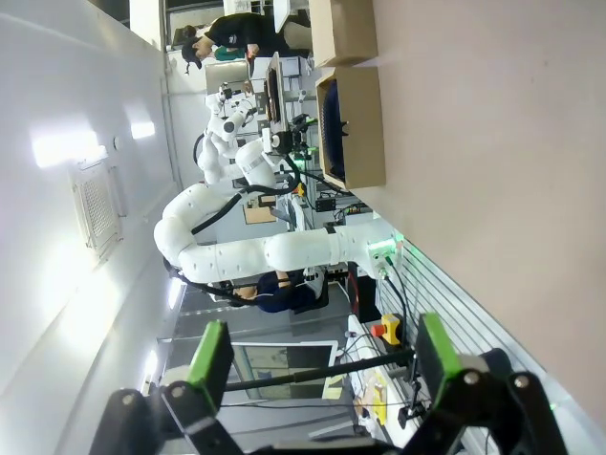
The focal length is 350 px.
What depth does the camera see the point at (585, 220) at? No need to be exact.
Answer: The depth is 9in.
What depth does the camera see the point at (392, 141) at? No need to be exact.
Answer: The depth is 24in.
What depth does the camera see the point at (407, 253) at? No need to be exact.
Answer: The depth is 36in.
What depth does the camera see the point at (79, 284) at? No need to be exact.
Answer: The depth is 90in.
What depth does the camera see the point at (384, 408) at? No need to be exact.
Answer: The depth is 36in.
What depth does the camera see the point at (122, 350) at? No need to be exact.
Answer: The depth is 113in.
